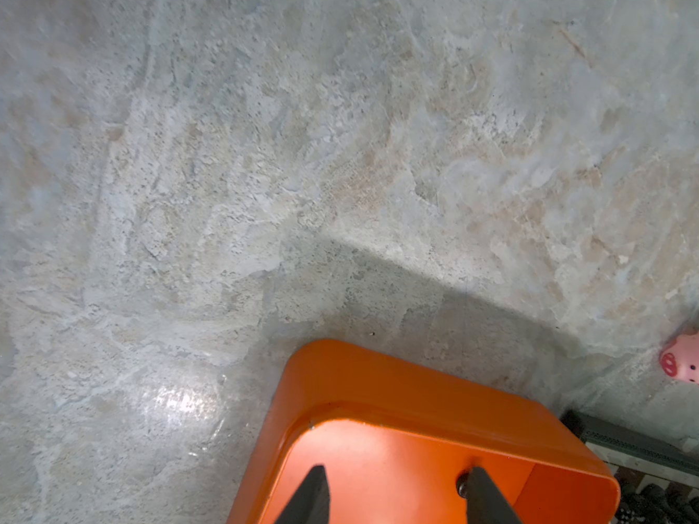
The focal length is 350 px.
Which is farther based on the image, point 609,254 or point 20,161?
point 609,254

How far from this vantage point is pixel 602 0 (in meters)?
0.17

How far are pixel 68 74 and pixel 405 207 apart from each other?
0.14m

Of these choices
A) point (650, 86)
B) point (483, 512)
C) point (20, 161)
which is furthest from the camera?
point (650, 86)

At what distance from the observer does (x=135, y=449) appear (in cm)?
18.4

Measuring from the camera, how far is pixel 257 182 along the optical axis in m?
0.17

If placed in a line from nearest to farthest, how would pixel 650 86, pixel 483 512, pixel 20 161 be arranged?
1. pixel 483 512
2. pixel 20 161
3. pixel 650 86

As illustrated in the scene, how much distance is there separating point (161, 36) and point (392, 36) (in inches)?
3.57

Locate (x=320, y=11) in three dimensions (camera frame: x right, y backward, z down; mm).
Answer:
(-10, -153, -96)

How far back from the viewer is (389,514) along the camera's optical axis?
213mm

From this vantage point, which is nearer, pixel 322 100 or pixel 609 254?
pixel 322 100

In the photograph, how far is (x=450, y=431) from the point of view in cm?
14.3

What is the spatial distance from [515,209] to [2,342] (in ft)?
0.79

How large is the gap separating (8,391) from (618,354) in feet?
1.10

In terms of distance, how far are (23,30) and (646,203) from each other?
0.30 m

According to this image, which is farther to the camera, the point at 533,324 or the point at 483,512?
the point at 533,324

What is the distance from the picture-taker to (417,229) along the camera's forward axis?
0.18 meters

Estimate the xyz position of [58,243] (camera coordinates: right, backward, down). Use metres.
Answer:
(-0.115, -0.160, -0.006)

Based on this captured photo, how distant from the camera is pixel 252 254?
0.562 ft

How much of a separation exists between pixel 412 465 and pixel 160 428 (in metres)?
0.14

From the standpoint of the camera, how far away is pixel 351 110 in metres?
0.16

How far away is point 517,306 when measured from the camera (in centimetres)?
19.8

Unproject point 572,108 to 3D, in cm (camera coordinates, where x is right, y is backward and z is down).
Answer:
(11.8, -17.5, -7.6)
